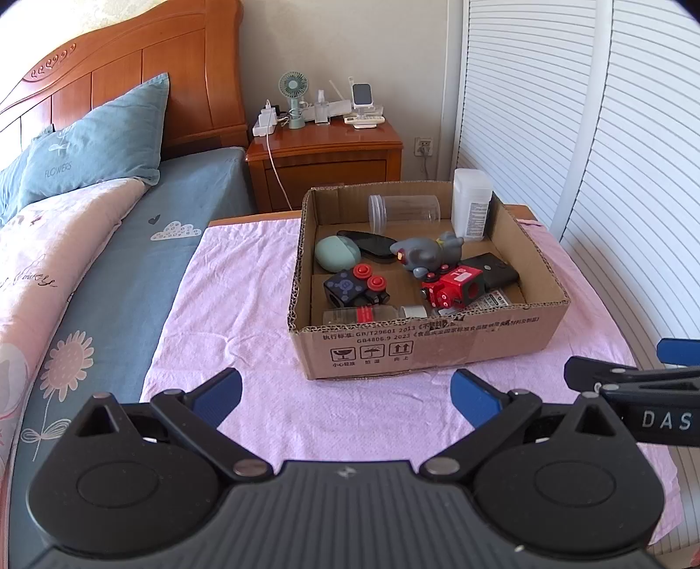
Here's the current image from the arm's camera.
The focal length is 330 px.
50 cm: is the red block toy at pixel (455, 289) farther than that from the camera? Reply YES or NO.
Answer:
NO
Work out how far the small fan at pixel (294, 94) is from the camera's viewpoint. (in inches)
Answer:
37.6
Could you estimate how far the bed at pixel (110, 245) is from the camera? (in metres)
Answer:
0.632
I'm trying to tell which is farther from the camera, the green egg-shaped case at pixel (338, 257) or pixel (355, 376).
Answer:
green egg-shaped case at pixel (338, 257)
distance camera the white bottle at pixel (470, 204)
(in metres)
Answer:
0.376
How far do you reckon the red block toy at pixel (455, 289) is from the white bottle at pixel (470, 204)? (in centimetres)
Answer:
14.0
